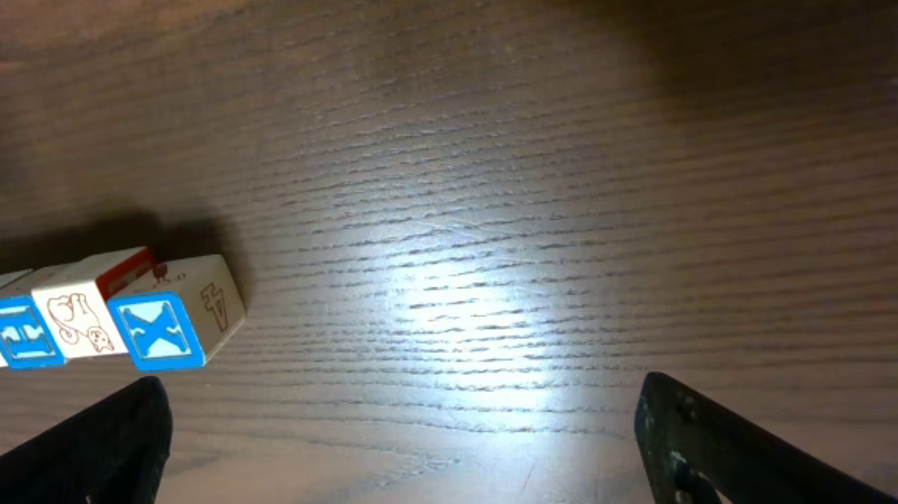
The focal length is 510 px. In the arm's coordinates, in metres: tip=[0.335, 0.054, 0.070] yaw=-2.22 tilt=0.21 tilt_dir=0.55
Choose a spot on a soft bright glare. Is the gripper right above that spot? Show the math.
Soft bright glare: pixel (477, 292)
Spot straight below the gripper: (443, 255)
Gap right in the image: about 0.012 m
Gap up in the image: about -0.013 m
Image right, in the arm's axes = (cos(yaw), sin(yaw)) = (cos(-2.22), sin(-2.22)) = (-0.605, -0.797)
Image up, in the arm's axes = (-sin(yaw), cos(yaw)) = (0.797, -0.605)
Move = gap right * image right + gap up * image up = 0.012 * (-0.605, -0.797) + (-0.013) * (0.797, -0.605) = (-0.018, -0.002) m
New position = tip + move = (0.335, 0.054) + (-0.018, -0.002) = (0.317, 0.052) m
Length of the move = sqrt((-0.018)^2 + (-0.002)^2) = 0.018 m
Lined up (within 0.02 m)? 0.018 < 0.02, so yes
